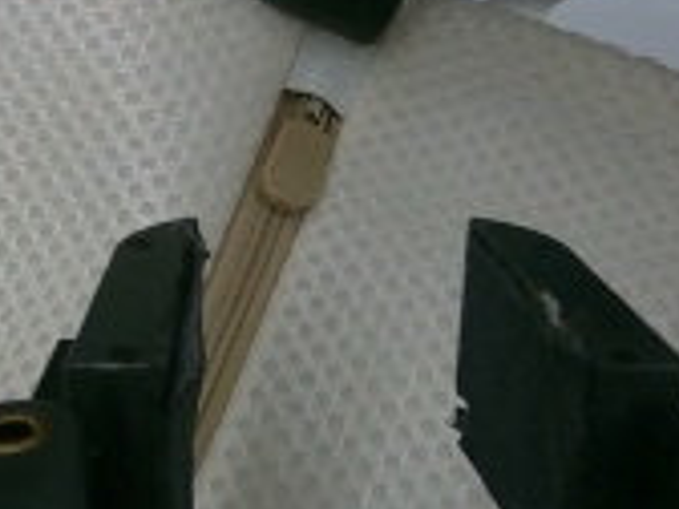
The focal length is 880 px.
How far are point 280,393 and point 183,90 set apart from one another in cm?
5.7

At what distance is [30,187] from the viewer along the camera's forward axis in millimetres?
159

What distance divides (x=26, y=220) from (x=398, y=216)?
6.8 centimetres

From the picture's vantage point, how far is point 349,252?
0.151 metres

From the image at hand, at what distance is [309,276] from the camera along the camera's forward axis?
0.151 metres

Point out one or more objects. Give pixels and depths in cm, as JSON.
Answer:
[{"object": "tan zipper", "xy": [240, 280], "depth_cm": 15.0}]

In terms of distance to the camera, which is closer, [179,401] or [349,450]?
[179,401]

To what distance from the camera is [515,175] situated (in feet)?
0.518

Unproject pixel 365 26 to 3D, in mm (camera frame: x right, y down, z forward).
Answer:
(4, -40, 153)

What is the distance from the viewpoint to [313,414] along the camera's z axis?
0.142 meters

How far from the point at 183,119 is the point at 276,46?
0.071ft

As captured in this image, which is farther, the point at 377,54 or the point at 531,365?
the point at 377,54

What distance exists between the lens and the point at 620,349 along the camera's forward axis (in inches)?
2.96

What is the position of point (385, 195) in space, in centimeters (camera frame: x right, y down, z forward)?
(0.8, -1.0, 15.6)

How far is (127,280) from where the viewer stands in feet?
0.292

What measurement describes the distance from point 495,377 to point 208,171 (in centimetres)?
7.8

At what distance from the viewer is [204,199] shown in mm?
154
